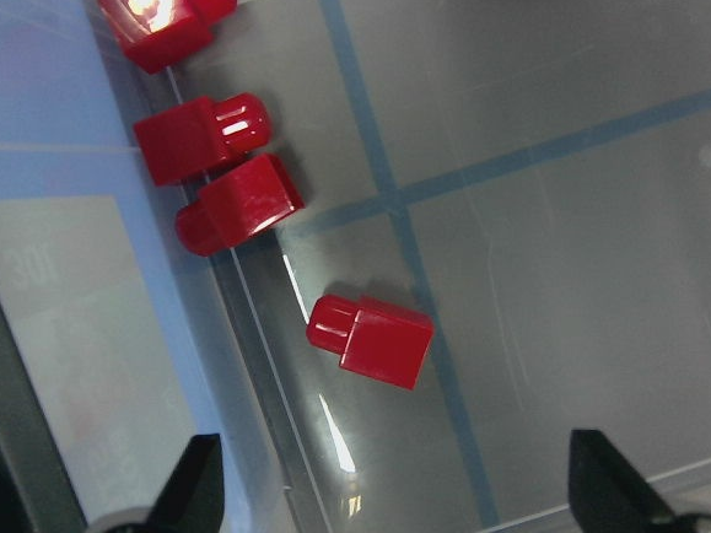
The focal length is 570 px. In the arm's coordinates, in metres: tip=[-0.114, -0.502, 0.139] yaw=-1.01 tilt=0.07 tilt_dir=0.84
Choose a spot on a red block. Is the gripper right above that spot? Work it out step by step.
Red block: pixel (161, 11)
Going straight down, the gripper lands at: (382, 354)
Offset right in the picture ~ -0.096 m
Offset up in the picture ~ 0.159 m
Picture right, in the arm's axes = (cos(yaw), sin(yaw)) = (cos(-1.01), sin(-1.01)) = (0.532, -0.847)
Picture up, in the arm's axes = (-sin(yaw), cos(yaw)) = (0.847, 0.532)
Move = offset right * picture right + offset up * picture up = -0.096 * (0.532, -0.847) + 0.159 * (0.847, 0.532) = (0.084, 0.166) m
Goal = tip + move = (-0.114, -0.502) + (0.084, 0.166) = (-0.030, -0.336) m
Length of the move = sqrt(0.084**2 + 0.166**2) = 0.186 m
Lined up (within 0.02 m)? 0.186 >= 0.02, so no
